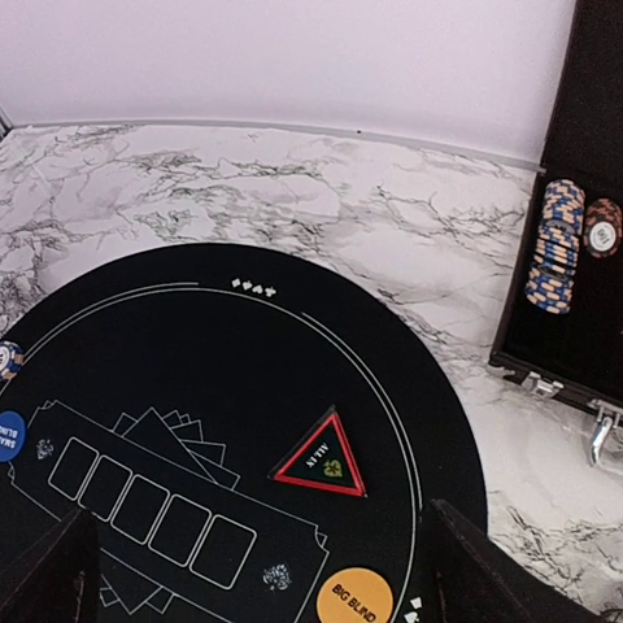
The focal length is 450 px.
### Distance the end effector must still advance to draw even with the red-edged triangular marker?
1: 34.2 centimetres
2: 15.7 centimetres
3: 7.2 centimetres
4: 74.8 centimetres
2

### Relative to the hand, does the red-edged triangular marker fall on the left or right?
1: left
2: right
2

